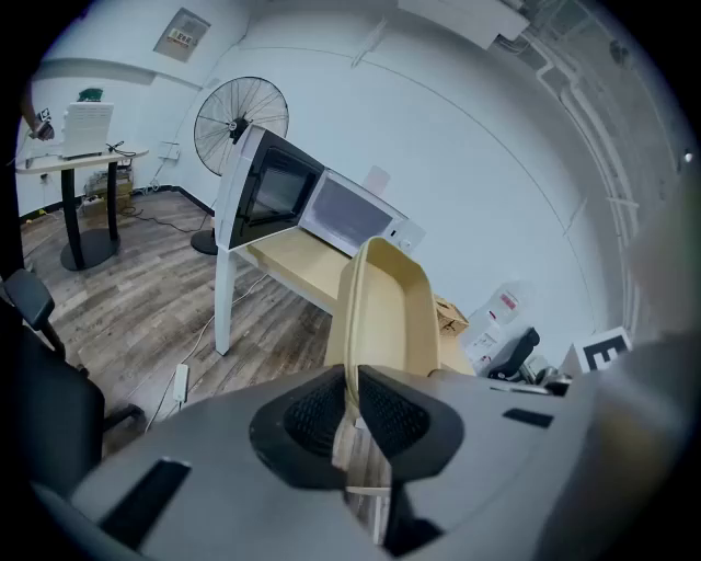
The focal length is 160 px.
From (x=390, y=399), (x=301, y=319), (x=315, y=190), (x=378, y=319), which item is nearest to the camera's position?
(x=390, y=399)

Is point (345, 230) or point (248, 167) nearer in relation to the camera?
point (248, 167)

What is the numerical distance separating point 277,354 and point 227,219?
3.224 feet

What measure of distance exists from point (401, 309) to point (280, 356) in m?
1.048

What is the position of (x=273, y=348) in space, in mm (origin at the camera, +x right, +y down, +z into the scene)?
(-515, 453, 1000)

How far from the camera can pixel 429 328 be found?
0.176m

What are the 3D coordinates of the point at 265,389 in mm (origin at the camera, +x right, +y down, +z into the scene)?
(-40, 51, 65)

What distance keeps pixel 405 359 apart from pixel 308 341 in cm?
116.6

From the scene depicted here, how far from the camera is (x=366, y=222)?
615 millimetres

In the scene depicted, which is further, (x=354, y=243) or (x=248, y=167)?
(x=354, y=243)

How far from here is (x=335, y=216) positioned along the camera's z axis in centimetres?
61.7

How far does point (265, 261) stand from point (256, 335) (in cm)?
84.7

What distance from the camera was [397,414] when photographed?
67 mm

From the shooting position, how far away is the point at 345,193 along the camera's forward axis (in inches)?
22.40

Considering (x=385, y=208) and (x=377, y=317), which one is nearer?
(x=377, y=317)

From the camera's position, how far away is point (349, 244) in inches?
25.77

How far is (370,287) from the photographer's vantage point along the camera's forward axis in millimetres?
203

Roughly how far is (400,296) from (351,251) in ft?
1.540

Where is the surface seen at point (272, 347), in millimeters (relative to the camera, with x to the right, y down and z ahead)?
(-525, 448, 1004)

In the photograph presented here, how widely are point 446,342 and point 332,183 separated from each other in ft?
2.321

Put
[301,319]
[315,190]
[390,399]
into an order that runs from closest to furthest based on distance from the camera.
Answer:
[390,399] → [315,190] → [301,319]

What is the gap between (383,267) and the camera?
0.218 meters

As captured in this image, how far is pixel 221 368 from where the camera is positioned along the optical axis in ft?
2.314
